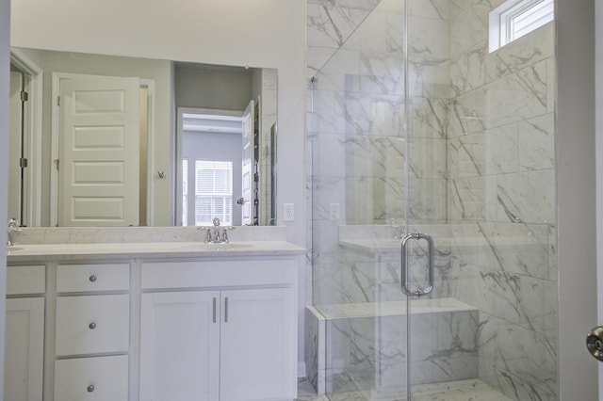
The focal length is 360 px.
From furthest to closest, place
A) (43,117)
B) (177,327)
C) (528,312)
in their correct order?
(43,117) > (177,327) > (528,312)

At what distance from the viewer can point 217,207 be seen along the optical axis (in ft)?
7.81

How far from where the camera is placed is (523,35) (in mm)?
1540

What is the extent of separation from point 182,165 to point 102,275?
0.87m

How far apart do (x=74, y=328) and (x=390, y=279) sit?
1.52m

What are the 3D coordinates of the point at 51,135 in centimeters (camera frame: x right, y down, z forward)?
(-150, -39, 217)

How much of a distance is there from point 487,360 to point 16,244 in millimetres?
2624

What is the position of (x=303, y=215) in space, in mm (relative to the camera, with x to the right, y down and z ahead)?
(16, 100, 2498)

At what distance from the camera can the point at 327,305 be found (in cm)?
229

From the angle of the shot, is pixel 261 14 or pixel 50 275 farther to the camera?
pixel 261 14

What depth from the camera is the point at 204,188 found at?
92.7 inches

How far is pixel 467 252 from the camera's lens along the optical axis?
1.88 m

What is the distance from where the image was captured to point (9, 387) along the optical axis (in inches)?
65.4

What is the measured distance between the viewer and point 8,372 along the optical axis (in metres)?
1.67

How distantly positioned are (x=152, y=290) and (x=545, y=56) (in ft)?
6.44

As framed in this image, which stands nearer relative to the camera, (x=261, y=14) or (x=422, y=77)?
(x=422, y=77)

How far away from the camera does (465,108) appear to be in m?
1.94

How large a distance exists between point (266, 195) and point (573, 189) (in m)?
1.91

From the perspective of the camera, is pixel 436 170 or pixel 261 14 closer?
pixel 436 170

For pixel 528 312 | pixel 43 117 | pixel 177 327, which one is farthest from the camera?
pixel 43 117

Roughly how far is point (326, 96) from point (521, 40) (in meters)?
1.11

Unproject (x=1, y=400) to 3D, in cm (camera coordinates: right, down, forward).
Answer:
(-55, 37, 67)

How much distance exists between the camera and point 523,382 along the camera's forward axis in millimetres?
1509
